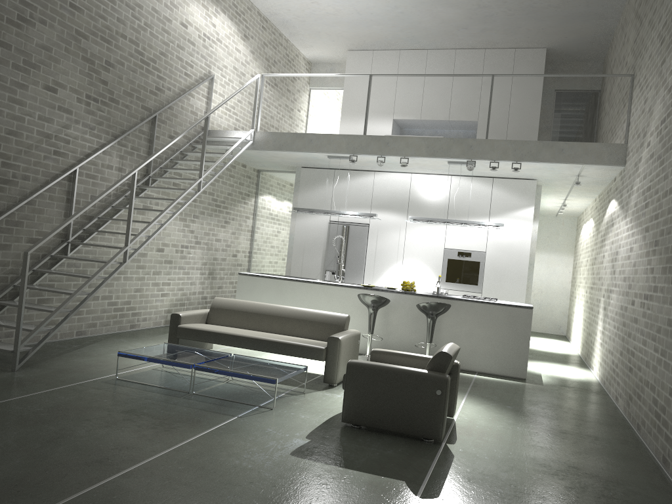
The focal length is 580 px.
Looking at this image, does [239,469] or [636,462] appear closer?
[239,469]

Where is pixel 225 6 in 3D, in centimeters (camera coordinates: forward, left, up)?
(1010, 192, 425)

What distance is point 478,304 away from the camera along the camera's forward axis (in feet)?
26.2

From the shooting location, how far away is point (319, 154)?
9420 mm

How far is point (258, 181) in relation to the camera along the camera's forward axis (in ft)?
39.0

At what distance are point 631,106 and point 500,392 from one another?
427 cm

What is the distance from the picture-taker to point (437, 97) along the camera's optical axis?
12.3 m

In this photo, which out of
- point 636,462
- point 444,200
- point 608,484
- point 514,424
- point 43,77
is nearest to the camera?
point 608,484

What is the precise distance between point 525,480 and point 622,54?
786 centimetres

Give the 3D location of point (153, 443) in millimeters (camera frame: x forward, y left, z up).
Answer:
(3909, 1223, -1285)

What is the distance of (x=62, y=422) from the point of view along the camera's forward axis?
4.14 meters

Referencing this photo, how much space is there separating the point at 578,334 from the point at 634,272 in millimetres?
5657

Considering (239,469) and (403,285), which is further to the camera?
(403,285)

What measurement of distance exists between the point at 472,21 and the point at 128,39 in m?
6.29

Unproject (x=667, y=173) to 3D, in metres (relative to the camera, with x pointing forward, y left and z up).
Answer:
(5.35, -3.05, 0.72)

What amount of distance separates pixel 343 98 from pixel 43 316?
8.23m

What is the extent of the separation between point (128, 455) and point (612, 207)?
768 centimetres

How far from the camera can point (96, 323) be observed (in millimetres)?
7758

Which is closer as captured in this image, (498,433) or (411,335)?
(498,433)

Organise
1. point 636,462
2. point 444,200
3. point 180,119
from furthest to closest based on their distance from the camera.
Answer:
point 444,200 > point 180,119 > point 636,462

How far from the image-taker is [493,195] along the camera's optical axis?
983 cm

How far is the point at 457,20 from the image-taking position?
10.8 m

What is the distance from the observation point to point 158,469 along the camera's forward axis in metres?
3.47
